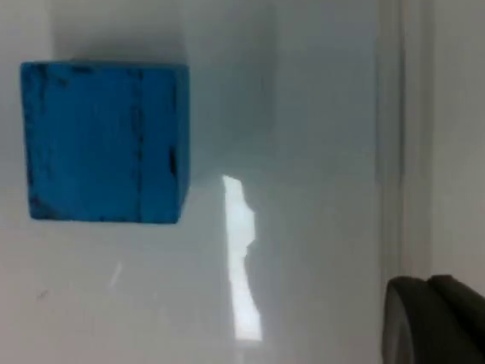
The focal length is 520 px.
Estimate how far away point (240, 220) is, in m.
0.22
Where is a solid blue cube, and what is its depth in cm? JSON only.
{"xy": [107, 125], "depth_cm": 16.8}
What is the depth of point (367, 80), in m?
0.21
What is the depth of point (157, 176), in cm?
17.1
